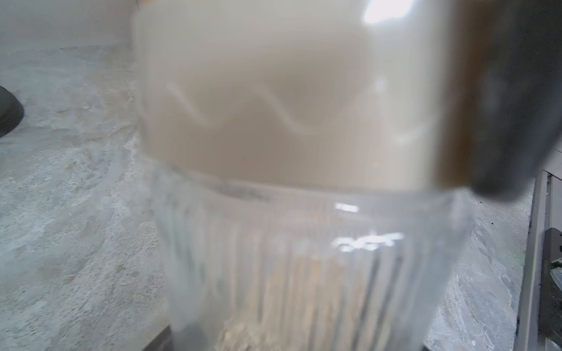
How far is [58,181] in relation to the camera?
22.6 centimetres

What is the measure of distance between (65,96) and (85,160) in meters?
0.128

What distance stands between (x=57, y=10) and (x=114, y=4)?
0.082 meters

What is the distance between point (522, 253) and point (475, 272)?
0.335 ft

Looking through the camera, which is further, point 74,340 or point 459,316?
point 459,316

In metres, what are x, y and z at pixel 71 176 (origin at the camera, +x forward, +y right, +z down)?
(0.233, -0.211, 0.001)

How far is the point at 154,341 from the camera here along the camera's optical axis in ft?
0.215

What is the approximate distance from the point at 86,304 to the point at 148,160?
0.477 feet

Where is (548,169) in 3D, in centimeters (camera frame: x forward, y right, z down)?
(45.7, 55.7, -1.2)

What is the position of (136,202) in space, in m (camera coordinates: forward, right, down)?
(0.226, -0.143, 0.026)

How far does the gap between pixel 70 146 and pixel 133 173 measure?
0.079m

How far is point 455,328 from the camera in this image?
0.204m

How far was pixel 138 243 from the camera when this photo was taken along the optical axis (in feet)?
0.654

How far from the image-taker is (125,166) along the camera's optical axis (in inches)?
9.96

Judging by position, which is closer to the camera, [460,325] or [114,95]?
[460,325]

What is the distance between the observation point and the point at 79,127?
0.280m

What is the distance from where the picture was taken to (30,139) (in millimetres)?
255

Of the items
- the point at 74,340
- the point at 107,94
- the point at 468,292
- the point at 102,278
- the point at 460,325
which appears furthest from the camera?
the point at 107,94

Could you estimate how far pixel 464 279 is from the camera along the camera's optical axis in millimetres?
244

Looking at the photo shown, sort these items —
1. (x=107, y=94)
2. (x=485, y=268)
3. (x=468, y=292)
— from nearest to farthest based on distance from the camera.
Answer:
(x=468, y=292) < (x=485, y=268) < (x=107, y=94)

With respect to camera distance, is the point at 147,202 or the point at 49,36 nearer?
the point at 147,202

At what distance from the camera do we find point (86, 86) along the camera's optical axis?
33.5 centimetres
